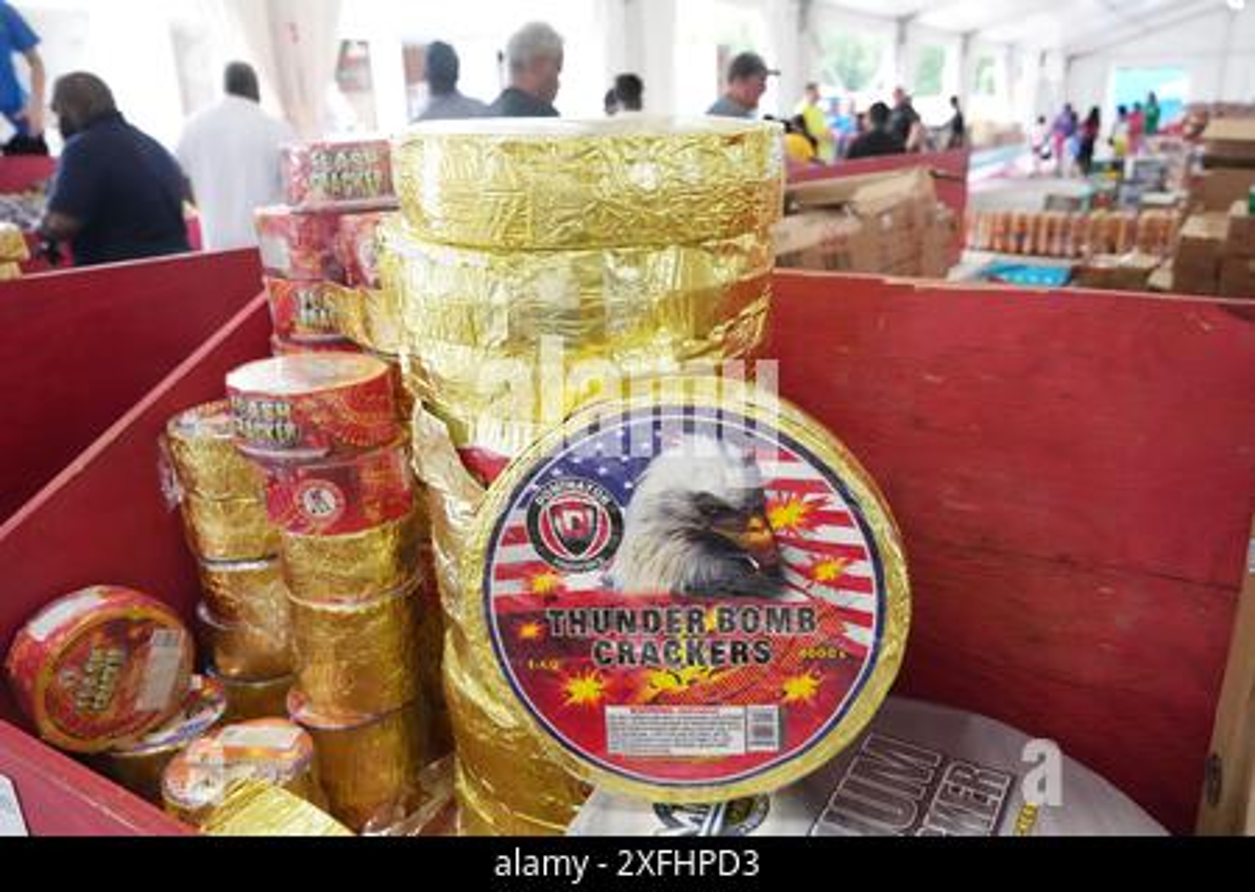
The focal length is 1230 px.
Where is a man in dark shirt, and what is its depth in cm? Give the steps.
Location: (110, 182)
Endpoints: (71, 76), (140, 257)
Size in the image = sqrt((140 - 71)^2 + (257 - 76)^2) = 194 px
Physical size: about 77.2 cm
Distance = focal length * physical size / size in the image = 1230 * 77.2 / 194 = 489.5 cm
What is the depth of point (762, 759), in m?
1.909
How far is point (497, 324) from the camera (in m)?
1.972
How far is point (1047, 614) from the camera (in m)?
2.355
